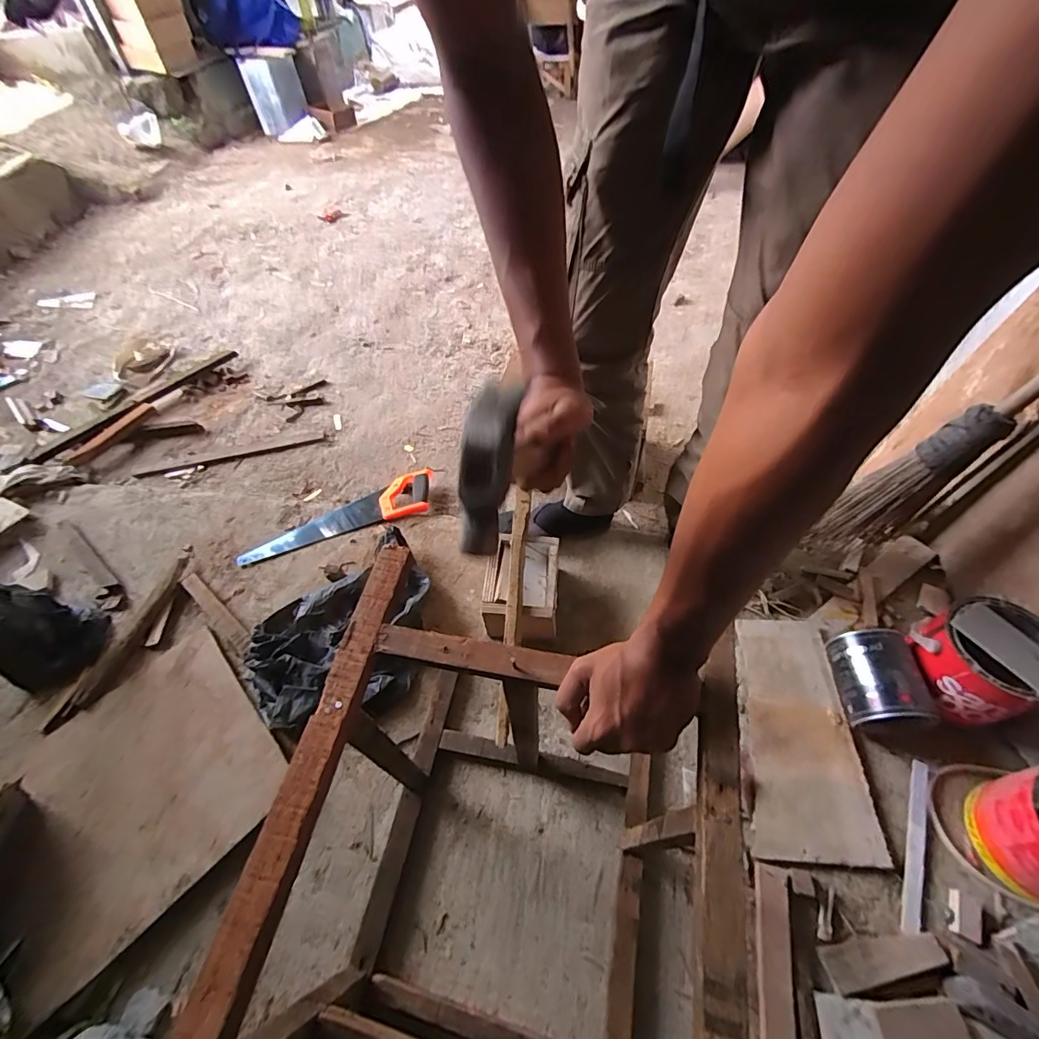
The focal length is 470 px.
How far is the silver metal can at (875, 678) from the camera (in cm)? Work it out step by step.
Endpoints: (863, 629), (893, 723)
Real size ≈ 15.1 cm
Apparent size = √((893 - 863)² + (723 - 629)²) = 99 px
Depth = focal length × real size / apparent size = 470 × 15.1 / 99 = 71.7 cm
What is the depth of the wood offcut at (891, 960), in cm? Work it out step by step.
Endpoints: (826, 977), (939, 942)
Real size ≈ 14.4 cm
Apparent size = √((939 - 826)² + (977 - 942)²) = 118 px
Depth = focal length × real size / apparent size = 470 × 14.4 / 118 = 57.4 cm
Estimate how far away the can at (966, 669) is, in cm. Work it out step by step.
Endpoints: (908, 636), (1038, 636)
Real size ≈ 19.8 cm
Apparent size = 1038 - 908 = 130 px
Depth = focal length × real size / apparent size = 470 × 19.8 / 130 = 71.6 cm
